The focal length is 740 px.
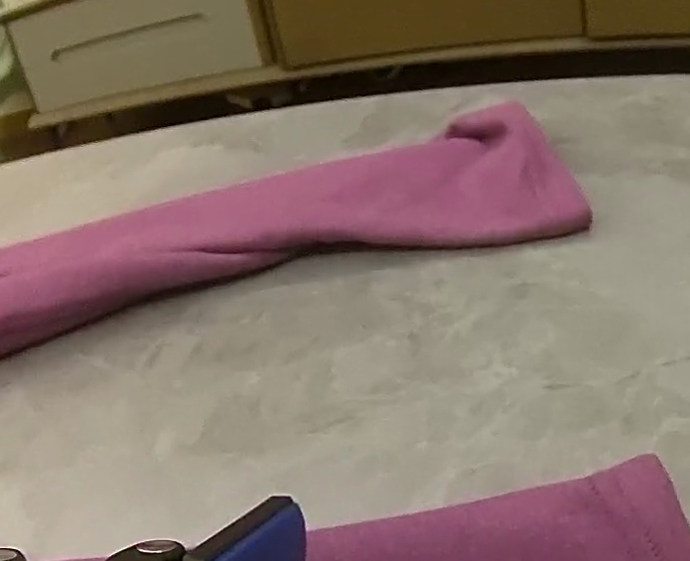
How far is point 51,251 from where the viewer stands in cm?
36.6

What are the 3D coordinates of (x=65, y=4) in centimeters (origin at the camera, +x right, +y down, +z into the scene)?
(-56.3, -53.3, 129.9)

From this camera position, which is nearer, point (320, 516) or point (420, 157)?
point (320, 516)

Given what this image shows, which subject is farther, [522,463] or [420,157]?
[420,157]

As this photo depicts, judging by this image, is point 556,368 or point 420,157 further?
point 420,157

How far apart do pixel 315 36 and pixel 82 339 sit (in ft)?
3.337

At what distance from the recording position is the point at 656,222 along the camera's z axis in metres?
0.290

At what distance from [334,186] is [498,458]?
17.1cm

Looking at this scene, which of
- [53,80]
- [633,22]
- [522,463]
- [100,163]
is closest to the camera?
[522,463]

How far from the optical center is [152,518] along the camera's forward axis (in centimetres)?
22.9

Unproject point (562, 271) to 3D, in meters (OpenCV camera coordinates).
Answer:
(0.084, -0.004, 0.279)

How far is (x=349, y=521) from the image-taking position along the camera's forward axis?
21.2 cm

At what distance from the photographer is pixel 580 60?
3.925ft

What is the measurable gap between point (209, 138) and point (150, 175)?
0.153ft

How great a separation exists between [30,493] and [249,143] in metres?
0.241

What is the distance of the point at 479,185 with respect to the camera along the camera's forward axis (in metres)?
0.326

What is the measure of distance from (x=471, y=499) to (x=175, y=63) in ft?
4.193

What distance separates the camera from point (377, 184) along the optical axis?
1.123ft

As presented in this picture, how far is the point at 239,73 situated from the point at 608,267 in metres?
1.163

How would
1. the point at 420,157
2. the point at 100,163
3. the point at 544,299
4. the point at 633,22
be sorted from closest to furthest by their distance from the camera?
the point at 544,299 → the point at 420,157 → the point at 100,163 → the point at 633,22

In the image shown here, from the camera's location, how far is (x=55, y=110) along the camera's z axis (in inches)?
56.93

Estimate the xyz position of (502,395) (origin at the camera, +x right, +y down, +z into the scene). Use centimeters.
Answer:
(5.1, 3.8, 23.6)

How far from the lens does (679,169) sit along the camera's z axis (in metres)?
0.319
